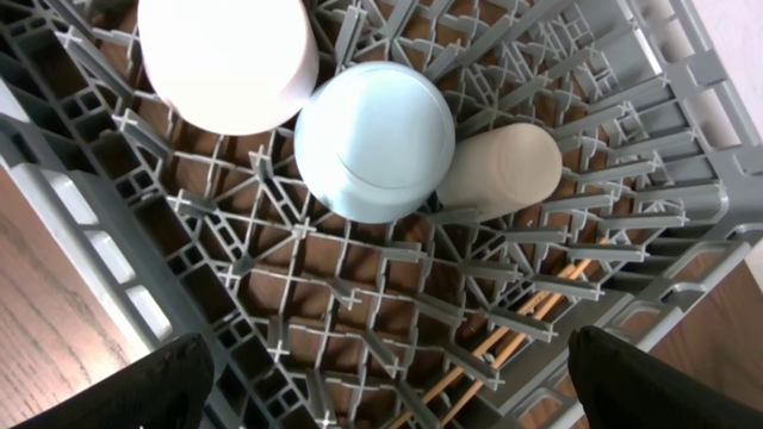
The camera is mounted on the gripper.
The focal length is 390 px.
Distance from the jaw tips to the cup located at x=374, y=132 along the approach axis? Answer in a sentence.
The cup located at x=374, y=132 lies ahead of the gripper tips, along the gripper axis, by 17.9 centimeters.

